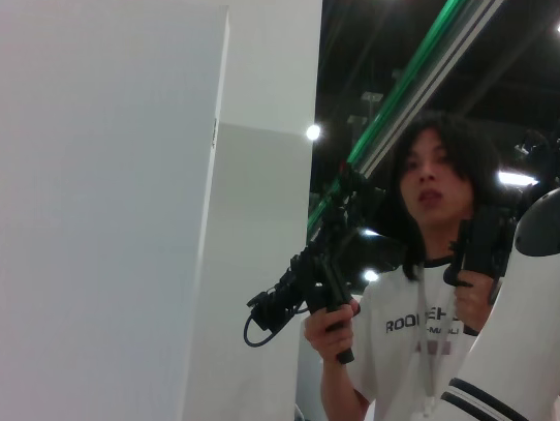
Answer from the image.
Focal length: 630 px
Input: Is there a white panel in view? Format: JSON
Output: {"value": true}
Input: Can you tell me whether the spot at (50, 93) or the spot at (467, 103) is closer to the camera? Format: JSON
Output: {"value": "spot at (50, 93)"}
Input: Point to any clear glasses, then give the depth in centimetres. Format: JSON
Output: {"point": null, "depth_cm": null}
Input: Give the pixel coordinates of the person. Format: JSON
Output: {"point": [431, 314]}
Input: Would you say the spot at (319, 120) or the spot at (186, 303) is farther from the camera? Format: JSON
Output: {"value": "spot at (319, 120)"}
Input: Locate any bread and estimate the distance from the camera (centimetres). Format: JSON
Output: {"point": null, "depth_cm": null}
